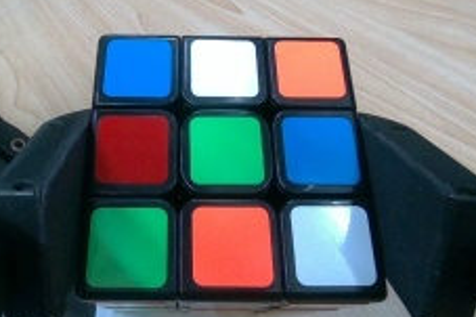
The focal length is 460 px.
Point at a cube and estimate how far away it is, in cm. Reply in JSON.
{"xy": [225, 152], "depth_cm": 8.1}
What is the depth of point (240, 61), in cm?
8.9
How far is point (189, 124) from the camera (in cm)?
8.4
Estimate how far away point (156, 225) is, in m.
0.076
